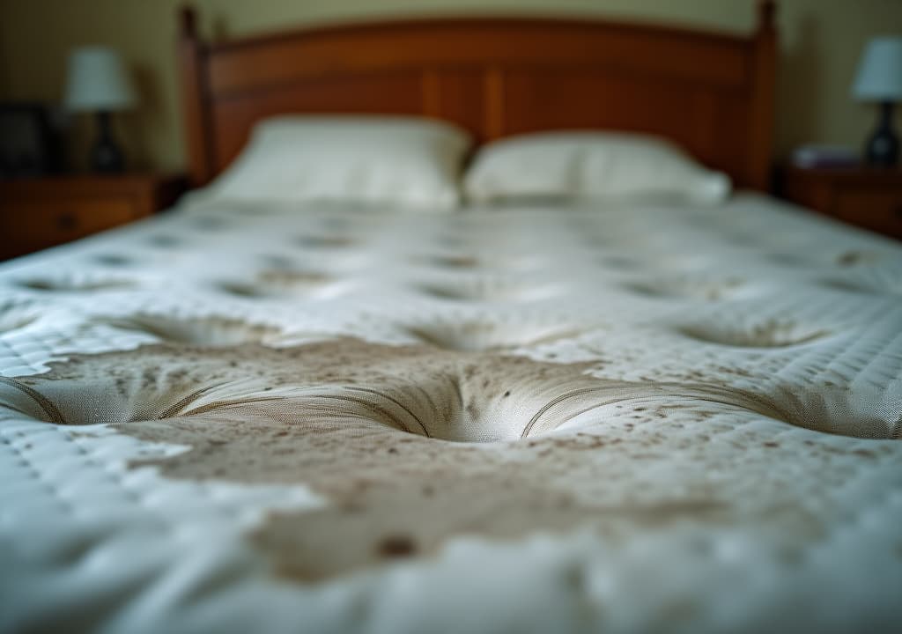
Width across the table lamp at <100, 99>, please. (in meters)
0.2 m
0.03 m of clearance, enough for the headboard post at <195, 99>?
no
